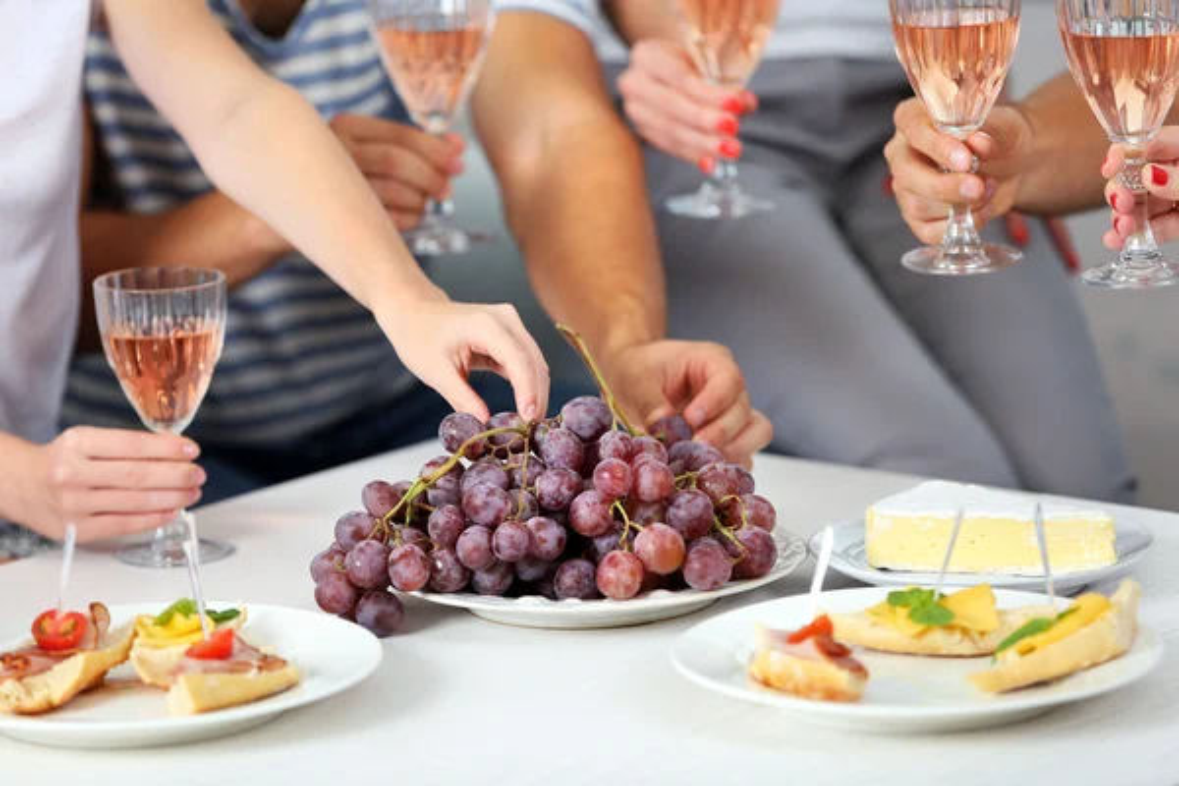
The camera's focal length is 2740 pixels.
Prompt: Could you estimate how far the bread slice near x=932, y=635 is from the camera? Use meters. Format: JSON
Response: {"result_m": 1.46}

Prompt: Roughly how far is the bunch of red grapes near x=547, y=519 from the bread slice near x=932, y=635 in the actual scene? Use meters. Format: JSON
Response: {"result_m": 0.23}

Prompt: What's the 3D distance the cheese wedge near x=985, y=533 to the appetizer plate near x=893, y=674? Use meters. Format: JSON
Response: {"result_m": 0.17}

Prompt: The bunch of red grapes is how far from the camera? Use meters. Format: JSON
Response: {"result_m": 1.55}

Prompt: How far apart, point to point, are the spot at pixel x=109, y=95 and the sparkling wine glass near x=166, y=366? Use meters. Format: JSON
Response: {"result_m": 0.63}

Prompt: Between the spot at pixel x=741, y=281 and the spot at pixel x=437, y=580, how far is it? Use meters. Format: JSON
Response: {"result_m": 1.12}

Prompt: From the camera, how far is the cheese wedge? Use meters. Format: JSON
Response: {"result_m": 1.59}

